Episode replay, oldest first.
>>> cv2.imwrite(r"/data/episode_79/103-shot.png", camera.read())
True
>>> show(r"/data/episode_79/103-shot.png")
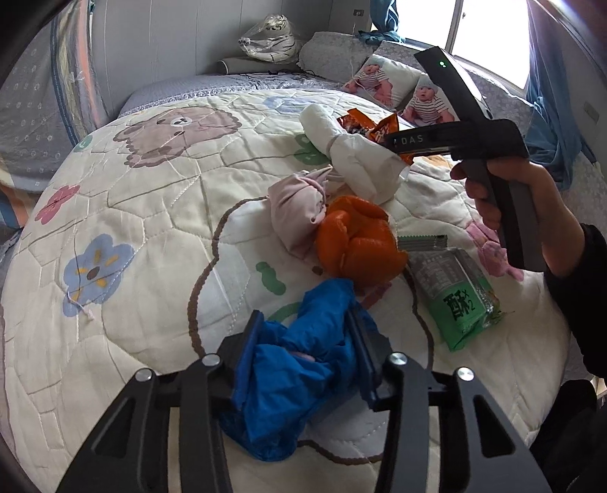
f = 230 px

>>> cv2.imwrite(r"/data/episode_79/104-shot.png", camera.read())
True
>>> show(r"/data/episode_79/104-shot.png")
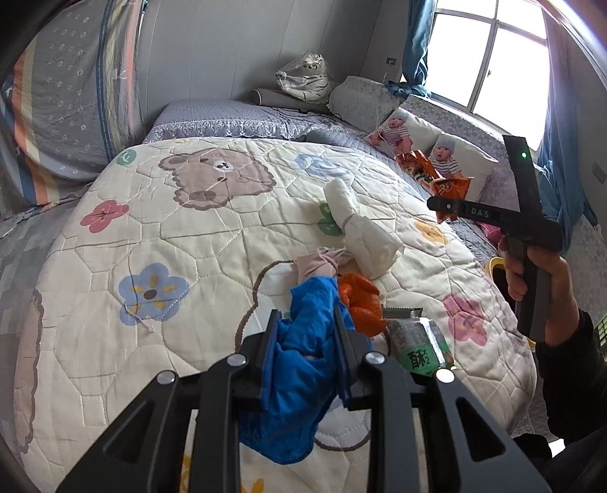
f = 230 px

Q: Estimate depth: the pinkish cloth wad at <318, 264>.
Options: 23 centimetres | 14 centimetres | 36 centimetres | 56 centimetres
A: 23 centimetres
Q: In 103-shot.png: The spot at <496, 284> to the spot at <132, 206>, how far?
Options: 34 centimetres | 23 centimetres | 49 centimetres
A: 34 centimetres
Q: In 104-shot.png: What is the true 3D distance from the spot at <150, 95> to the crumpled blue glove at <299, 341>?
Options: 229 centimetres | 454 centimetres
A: 229 centimetres
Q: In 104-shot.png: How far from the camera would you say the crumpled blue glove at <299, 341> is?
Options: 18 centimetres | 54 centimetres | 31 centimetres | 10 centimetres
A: 10 centimetres
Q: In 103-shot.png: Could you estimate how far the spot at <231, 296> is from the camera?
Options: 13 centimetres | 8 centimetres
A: 13 centimetres
